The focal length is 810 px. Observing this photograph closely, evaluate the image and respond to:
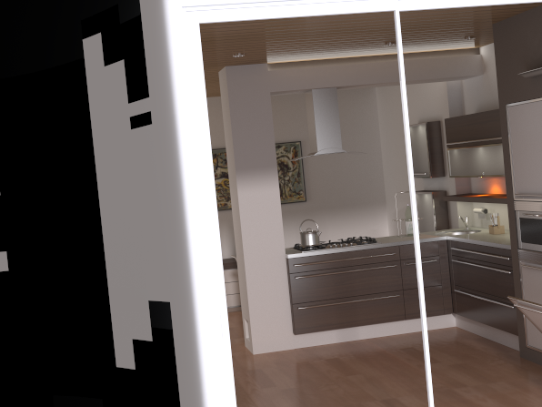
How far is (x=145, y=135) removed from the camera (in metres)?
3.89

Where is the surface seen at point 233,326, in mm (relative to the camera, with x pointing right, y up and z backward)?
(-424, -1374, -9019)

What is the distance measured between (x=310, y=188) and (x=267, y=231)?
3218mm

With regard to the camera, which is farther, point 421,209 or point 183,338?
point 421,209

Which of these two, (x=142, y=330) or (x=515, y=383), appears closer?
(x=142, y=330)

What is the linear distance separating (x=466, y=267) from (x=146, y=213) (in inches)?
173

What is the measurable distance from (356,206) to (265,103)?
3.66m

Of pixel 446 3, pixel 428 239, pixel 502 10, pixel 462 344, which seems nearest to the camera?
pixel 446 3

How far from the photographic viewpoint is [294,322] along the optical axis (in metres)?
7.58

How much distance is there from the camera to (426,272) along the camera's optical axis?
786 centimetres

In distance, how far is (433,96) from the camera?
8.82 meters

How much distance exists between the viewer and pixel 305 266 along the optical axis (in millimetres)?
7584

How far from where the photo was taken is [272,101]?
10.6 meters

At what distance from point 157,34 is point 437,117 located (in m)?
5.41

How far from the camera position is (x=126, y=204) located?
3.88 meters

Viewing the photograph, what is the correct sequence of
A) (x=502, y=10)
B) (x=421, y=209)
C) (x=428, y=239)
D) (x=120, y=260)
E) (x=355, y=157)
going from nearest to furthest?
1. (x=120, y=260)
2. (x=502, y=10)
3. (x=428, y=239)
4. (x=421, y=209)
5. (x=355, y=157)

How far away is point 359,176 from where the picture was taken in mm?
10860

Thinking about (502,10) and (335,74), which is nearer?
(502,10)

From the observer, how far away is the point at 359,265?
7.71 metres

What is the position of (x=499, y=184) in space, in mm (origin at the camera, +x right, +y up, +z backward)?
(2210, 185, -7930)

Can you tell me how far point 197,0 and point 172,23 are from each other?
17cm

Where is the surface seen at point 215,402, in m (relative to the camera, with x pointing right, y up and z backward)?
(-0.27, -0.99, -4.00)

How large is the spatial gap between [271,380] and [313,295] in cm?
121
